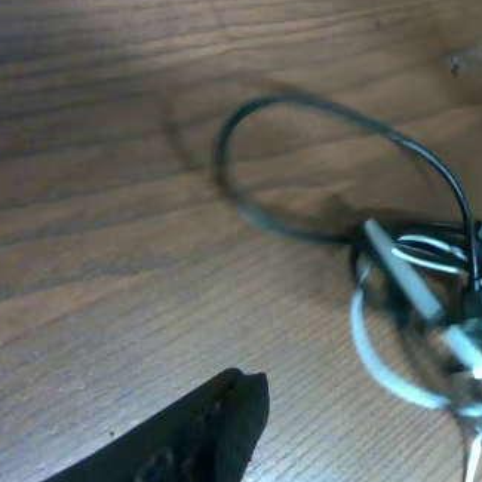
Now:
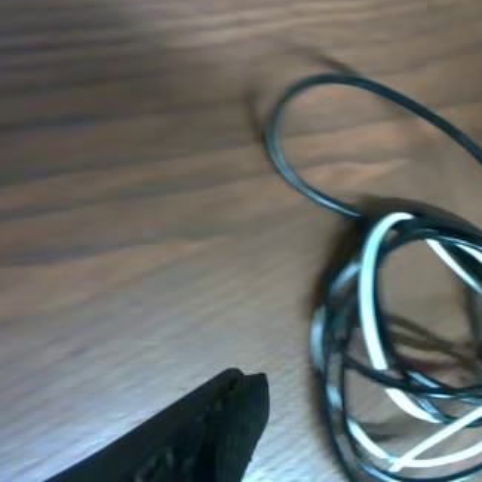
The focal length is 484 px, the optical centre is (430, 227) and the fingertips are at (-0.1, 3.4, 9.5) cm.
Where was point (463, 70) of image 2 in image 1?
[415, 85]
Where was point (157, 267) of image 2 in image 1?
[82, 306]
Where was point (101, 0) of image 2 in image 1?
[16, 33]
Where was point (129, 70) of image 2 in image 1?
[47, 103]
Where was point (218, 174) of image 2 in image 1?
[148, 206]
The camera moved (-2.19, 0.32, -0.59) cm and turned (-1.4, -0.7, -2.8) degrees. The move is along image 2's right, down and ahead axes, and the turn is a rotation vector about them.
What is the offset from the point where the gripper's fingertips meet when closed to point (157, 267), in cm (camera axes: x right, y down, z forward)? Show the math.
Match in image 1: (82, 306)
Lens distortion: small
Without the rotation = (82, 306) rotated by (1.4, 0.7, 2.8) degrees = (89, 277)
Parallax in x = 89 - 157 = -68 px
Pixels from centre = 89 - 430 = -341 px
Depth = (focal length × move right - pixels from centre × move ahead) / parallax = (484 × (-2.19) - (-341) × (-0.59)) / (-68) = (-1059.96 - 201.19) / (-68) = -1261.15 / (-68) = 18.5 cm
Right of the camera = (x - centre x) × depth / focal length = (157 - 430) × 18.5 / 484 = -10.4 cm
Down from the camera = (y - centre y) × depth / focal length = (267 - 227) × 18.5 / 484 = 1.5 cm
Offset = (right, down, depth) - fingertips = (-10.4, 1.5, 18.5) - (-0.1, 3.4, 9.5) = (-10.3, -1.9, 9.0) cm
Between the fingers? no
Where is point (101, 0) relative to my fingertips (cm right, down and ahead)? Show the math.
Match in image 1: (16, 33)
Lens distortion: small
Without the rotation = (16, 33) rotated by (1.4, 0.7, 2.8) degrees = (32, 1)
Parallax in x = 32 - 101 = -69 px
Pixels from centre = 32 - 430 = -398 px
Depth = (focal length × move right - pixels from centre × move ahead) / parallax = (484 × (-2.19) - (-398) × (-0.59)) / (-69) = (-1059.96 - 234.82) / (-69) = -1294.78 / (-69) = 18.8 cm
Right of the camera ≈ -13.0 cm
Down from the camera ≈ -9.0 cm
Offset = (right, down, depth) - fingertips = (-13.0, -9.0, 18.8) - (-0.1, 3.4, 9.5) = (-12.9, -12.4, 9.3) cm
Between the fingers? no
